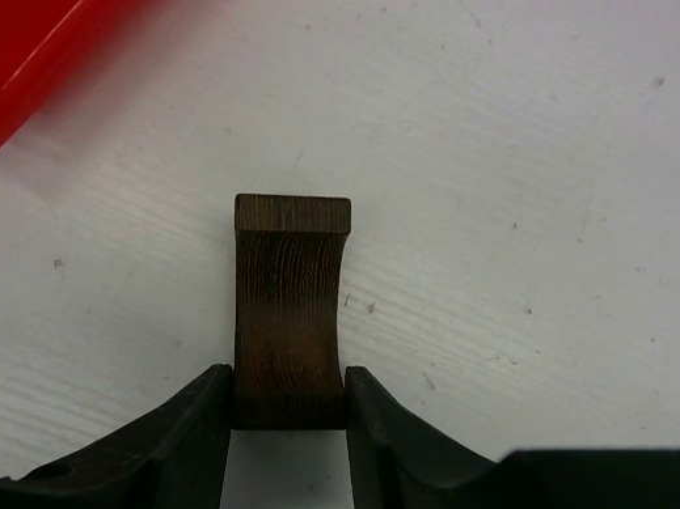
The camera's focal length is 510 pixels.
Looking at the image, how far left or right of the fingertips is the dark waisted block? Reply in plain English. The side offset from the fingertips to the dark waisted block works out to 0.3 cm right.
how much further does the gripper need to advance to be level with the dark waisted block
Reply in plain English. Along the gripper's pointing direction, the dark waisted block lies ahead of the fingertips by 2.2 cm.
